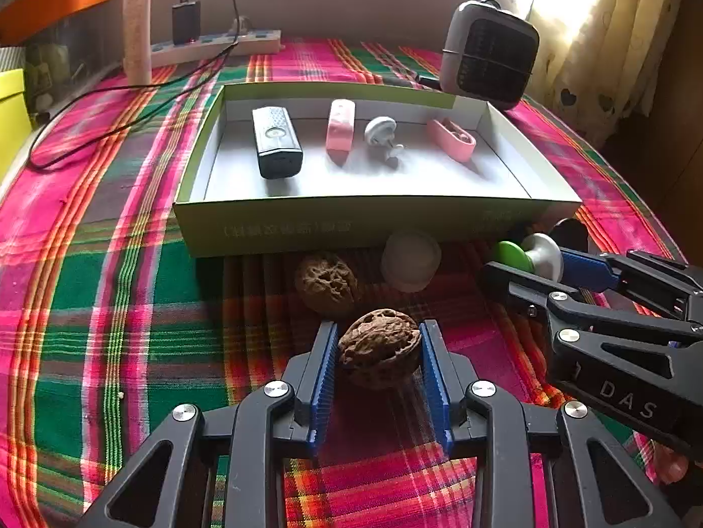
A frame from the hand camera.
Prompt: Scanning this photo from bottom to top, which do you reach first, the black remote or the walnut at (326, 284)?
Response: The walnut

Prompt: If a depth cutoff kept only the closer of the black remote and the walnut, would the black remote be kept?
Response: No

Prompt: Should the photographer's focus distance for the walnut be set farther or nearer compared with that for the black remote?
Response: Nearer

